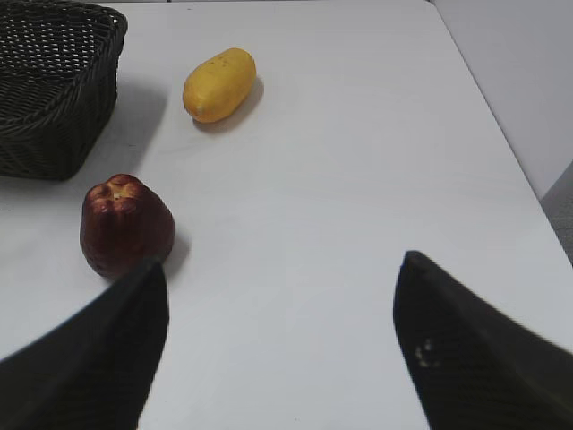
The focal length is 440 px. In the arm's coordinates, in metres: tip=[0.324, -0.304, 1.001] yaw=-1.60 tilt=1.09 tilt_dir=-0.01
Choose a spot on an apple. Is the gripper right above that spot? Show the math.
Apple: at (125, 225)
Spot straight below the gripper: below the picture
Gap right in the picture ≈ -0.118 m
Gap up in the picture ≈ 0.133 m
Picture right, in the arm's axes = (cos(yaw), sin(yaw)) = (cos(-1.60), sin(-1.60)) = (-0.029, -1.000)
Picture up, in the arm's axes = (-sin(yaw), cos(yaw)) = (1.000, -0.029)
Move = gap right * picture right + gap up * picture up = -0.118 * (-0.029, -1.000) + 0.133 * (1.000, -0.029) = (0.136, 0.114) m
New position = tip + move = (0.324, -0.304) + (0.136, 0.114) = (0.460, -0.190) m
Length of the move = sqrt(0.136^2 + 0.114^2) = 0.177 m
Lined up (within 0.02 m)? 0.177 >= 0.02, so no
